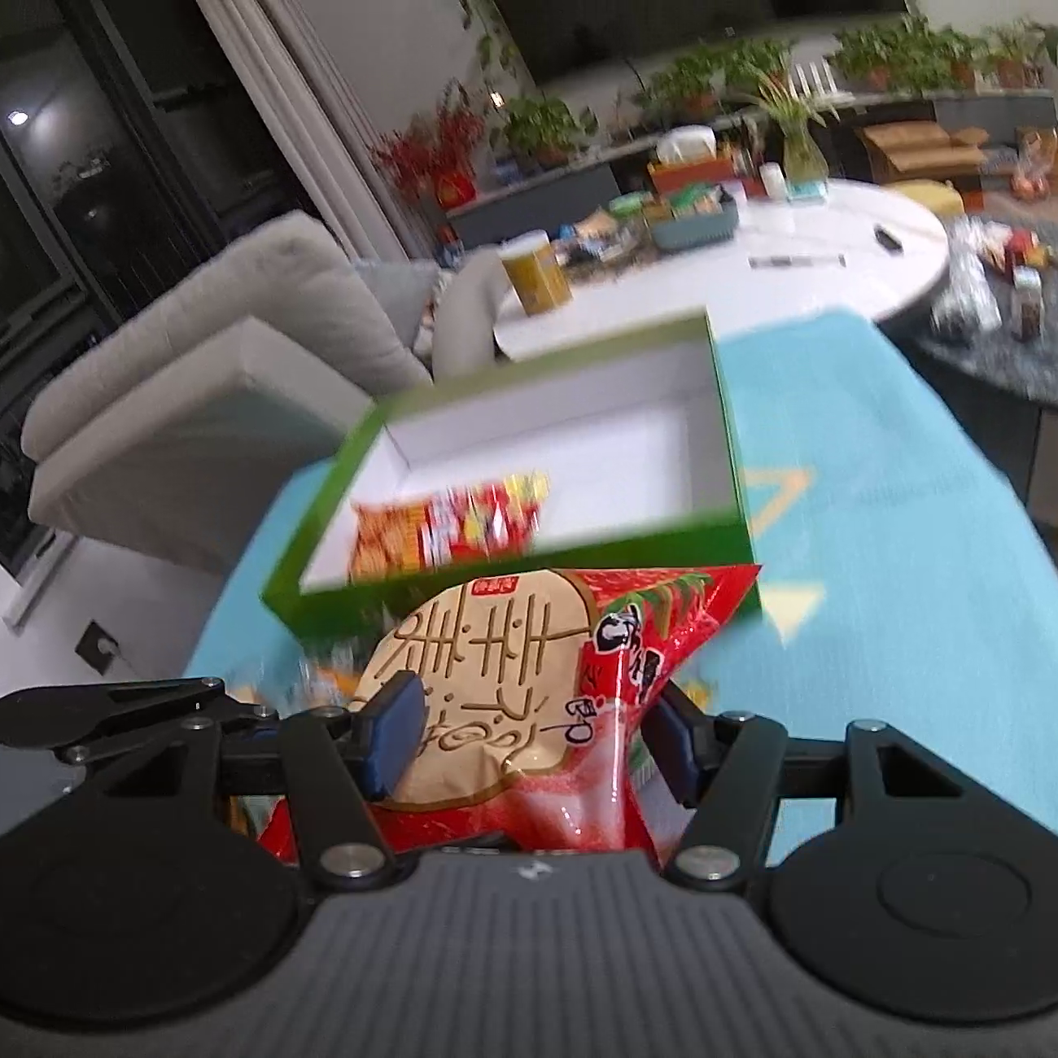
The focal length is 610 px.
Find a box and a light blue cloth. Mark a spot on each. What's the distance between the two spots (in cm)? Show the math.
Box: at (626, 420), depth ≈ 43.2 cm
Light blue cloth: at (946, 630), depth ≈ 22.3 cm
Offset across the image ≈ 17.3 cm
Depth offset = 43.2 - 22.3 = 20.9 cm
Straight-line distance = sqrt(offset across the image^2 + depth offset^2) = sqrt(17.3^2 + 20.9^2) = 27.1 cm
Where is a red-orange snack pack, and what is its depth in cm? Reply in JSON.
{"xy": [485, 519], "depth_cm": 34.7}
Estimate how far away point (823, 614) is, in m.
0.259
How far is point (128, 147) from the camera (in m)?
1.259
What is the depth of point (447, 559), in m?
0.345
